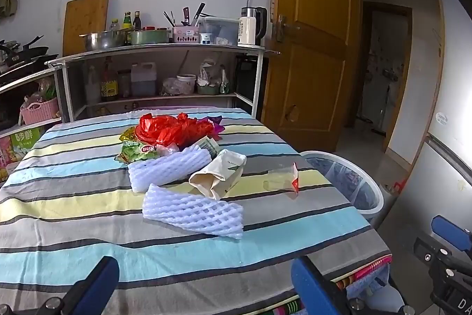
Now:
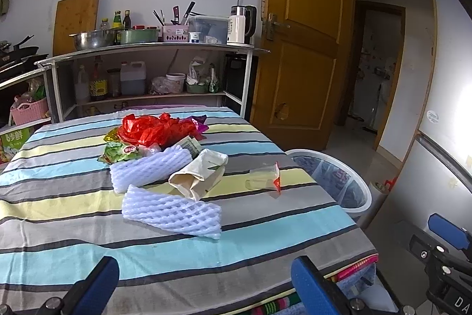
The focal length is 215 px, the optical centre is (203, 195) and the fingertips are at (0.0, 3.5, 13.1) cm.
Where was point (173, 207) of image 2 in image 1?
[195, 207]
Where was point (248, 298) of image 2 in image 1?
[271, 298]
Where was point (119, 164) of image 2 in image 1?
[137, 164]
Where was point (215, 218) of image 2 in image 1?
[238, 218]
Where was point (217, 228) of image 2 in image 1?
[239, 227]
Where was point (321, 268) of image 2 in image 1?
[339, 268]
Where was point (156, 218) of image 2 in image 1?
[177, 218]
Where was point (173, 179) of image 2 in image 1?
[193, 179]
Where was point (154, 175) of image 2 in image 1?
[172, 175]
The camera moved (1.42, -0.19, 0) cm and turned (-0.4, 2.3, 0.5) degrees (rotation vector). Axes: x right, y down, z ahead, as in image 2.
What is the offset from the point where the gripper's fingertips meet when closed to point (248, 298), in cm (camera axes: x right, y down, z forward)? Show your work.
Match in image 1: (271, 298)
Lens distortion: too large to triangulate
Estimated depth ≈ 16.8 cm
Right of the camera ≈ 3.8 cm
Down from the camera ≈ 8.9 cm
From the fingertips = (right, down, depth) - fingertips = (3.8, 8.9, 16.8) - (0.0, 3.5, 13.1) = (3.8, 5.4, 3.7) cm
Between the fingers? no
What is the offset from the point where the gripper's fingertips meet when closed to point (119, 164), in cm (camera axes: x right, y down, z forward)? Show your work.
Match in image 1: (137, 164)
Lens distortion: small
Corrected for the turn = (137, 164) rotated by (0.4, -2.3, -0.5) degrees = (127, 163)
Shift in x = 127 - 119 = 8 px, too small to triangulate
Estimated depth ≈ 27.3 cm
Right of the camera ≈ -11.4 cm
Down from the camera ≈ -4.2 cm
From the fingertips = (right, down, depth) - fingertips = (-11.4, -4.2, 27.3) - (0.0, 3.5, 13.1) = (-11.4, -7.7, 14.2) cm
Between the fingers? no
